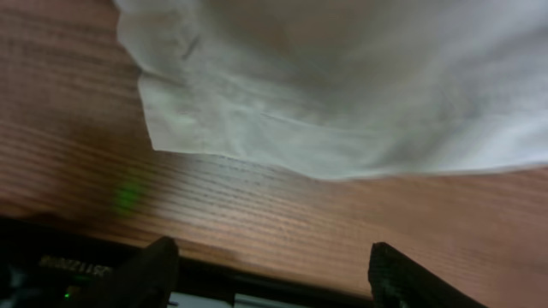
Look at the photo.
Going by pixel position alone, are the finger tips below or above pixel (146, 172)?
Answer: below
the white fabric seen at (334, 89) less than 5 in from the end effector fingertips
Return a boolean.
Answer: true
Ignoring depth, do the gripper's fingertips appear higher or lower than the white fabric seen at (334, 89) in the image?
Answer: lower
